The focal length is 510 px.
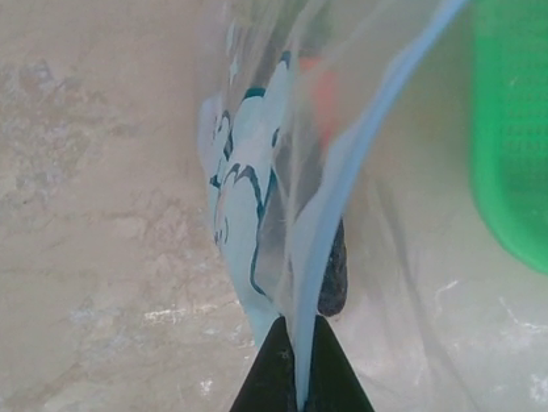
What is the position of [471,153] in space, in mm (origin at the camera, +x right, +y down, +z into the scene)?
(110, -29, 281)

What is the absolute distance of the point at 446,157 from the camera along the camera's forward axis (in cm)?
36.7

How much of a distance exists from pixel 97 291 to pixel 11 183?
0.341 feet

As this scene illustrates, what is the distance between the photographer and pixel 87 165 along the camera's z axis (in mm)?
384

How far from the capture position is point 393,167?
1.217 ft

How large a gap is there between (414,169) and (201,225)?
0.531ft

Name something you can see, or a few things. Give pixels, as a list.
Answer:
- dark elongated vegetable (330, 269)
- bag (258, 154)

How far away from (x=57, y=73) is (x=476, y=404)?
1.303 ft

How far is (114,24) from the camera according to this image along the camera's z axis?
37.2cm

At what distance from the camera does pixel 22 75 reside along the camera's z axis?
380 millimetres

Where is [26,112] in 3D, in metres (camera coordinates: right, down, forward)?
(-0.185, -0.070, 0.383)

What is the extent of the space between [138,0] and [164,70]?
0.181ft

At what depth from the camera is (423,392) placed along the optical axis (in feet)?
1.270

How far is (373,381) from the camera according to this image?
0.389 m

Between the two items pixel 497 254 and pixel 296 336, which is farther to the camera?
pixel 497 254

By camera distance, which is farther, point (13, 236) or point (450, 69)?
point (13, 236)

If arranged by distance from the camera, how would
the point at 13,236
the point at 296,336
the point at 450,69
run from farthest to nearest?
the point at 13,236 → the point at 450,69 → the point at 296,336

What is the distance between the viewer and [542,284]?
1.225 feet
